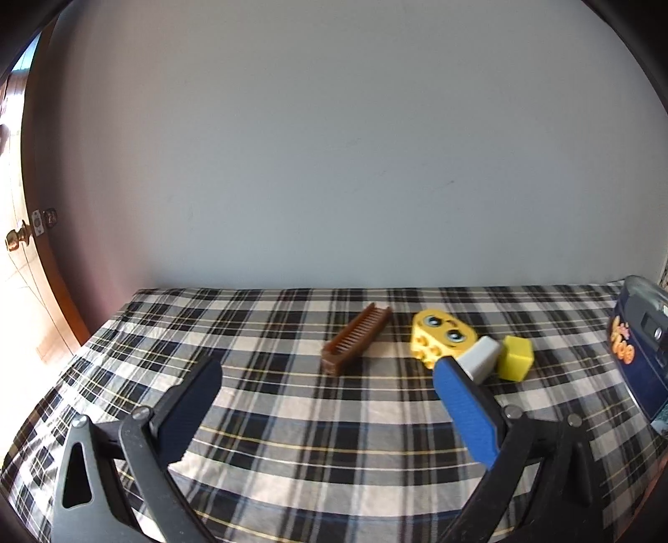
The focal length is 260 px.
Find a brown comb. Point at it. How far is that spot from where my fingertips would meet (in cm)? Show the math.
Where the fingertips would meet: at (326, 352), depth ~ 13.1 cm
Brown comb: at (351, 342), depth ~ 22.7 cm
Forward = object depth - fingertip depth = 22.7 - 13.1 = 9.6 cm
Right of the fingertips ~ 2.3 cm
Down from the fingertips ~ 1.6 cm
Total distance = sqrt(forward**2 + right**2 + down**2) = sqrt(9.6**2 + 2.3**2 + 1.6**2) = 10.0 cm
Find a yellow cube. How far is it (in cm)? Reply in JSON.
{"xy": [516, 361], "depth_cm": 15.8}
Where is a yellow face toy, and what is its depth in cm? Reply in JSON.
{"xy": [439, 334], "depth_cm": 19.4}
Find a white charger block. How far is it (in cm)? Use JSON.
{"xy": [479, 361], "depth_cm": 15.5}
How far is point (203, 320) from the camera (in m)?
0.290
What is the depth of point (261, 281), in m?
0.356
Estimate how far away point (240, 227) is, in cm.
32.9
